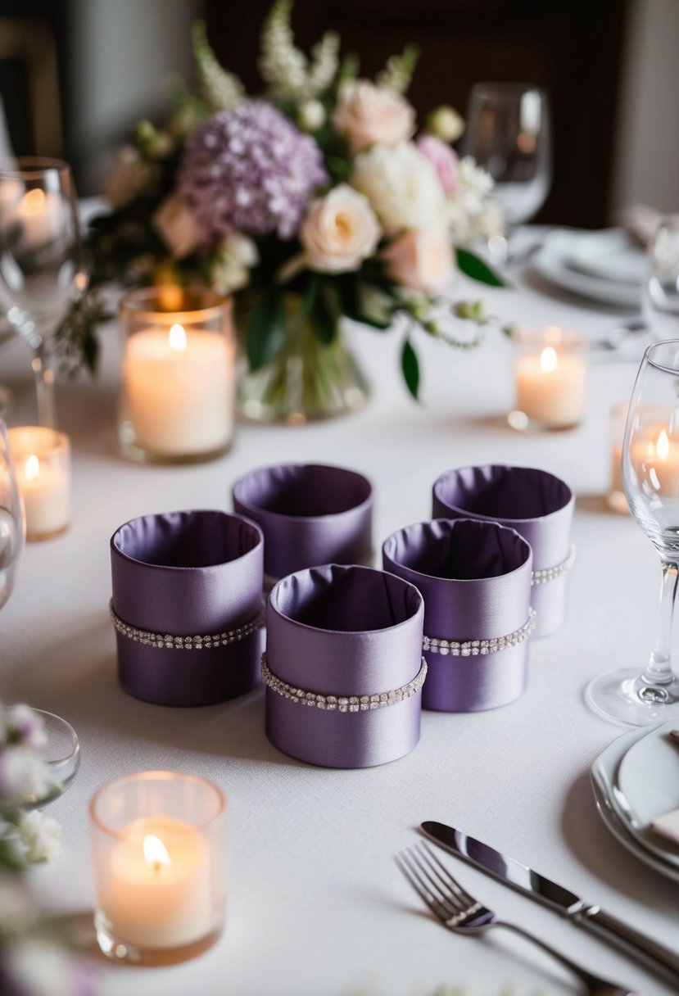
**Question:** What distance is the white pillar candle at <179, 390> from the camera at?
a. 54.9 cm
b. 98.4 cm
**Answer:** b. 98.4 cm

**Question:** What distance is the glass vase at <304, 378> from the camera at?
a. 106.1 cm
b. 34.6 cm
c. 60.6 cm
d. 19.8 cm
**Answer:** a. 106.1 cm

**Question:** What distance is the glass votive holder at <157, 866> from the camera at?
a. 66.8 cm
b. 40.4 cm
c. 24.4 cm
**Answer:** a. 66.8 cm

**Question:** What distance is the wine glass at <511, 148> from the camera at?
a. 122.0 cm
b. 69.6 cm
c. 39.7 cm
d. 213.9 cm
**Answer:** a. 122.0 cm

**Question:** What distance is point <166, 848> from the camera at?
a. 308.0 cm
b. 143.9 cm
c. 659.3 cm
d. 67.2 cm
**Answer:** d. 67.2 cm

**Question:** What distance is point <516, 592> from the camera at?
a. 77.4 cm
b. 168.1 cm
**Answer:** a. 77.4 cm

